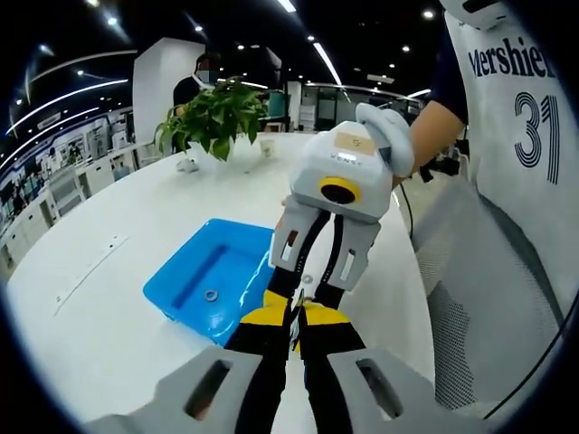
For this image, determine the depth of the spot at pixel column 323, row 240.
Close to 33.4 cm.
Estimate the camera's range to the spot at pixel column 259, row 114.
56.1 cm from the camera.
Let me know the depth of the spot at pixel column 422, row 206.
The spot at pixel column 422, row 206 sits about 222.1 cm away.
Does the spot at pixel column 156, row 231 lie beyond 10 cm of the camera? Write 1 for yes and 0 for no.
1
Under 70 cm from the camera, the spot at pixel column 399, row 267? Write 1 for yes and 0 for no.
1
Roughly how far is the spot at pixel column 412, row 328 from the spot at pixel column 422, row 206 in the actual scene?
It comes to 265.2 cm.
